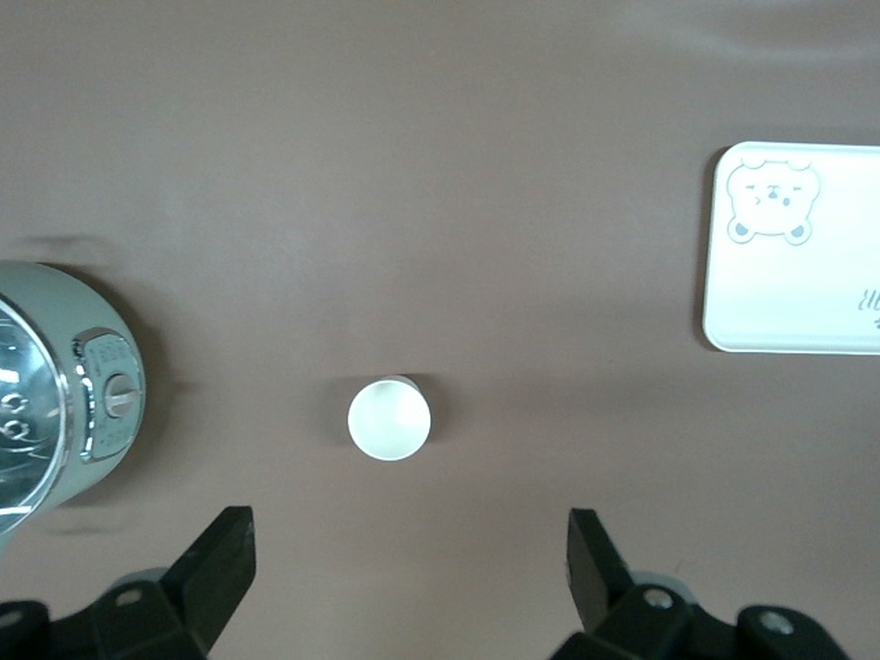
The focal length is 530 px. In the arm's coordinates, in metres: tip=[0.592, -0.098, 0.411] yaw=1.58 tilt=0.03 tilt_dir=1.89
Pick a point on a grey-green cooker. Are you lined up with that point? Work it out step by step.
Grey-green cooker: at (55, 385)
Where the gripper would land: (423, 364)
Error right in the image ≈ -0.302 m
Error up in the image ≈ 0.007 m (measured in the arm's xy plane; from this camera angle, the point appears below the landing spot)
Image right, in the arm's axes = (cos(yaw), sin(yaw)) = (cos(1.58), sin(1.58)) = (-0.009, 1.000)
Image up, in the arm's axes = (-sin(yaw), cos(yaw)) = (-1.000, -0.009)
Move = error right × image right + error up × image up = -0.302 × (-0.009, 1.000) + 0.007 × (-1.000, -0.009) = (-0.004, -0.302) m
Target = tip + move = (0.592, -0.098) + (-0.004, -0.302) = (0.588, -0.400) m
Distance to move = √((-0.004)² + (-0.302)²) = 0.302 m
Lined up (within 0.02 m)? 0.302 ≥ 0.02, so no
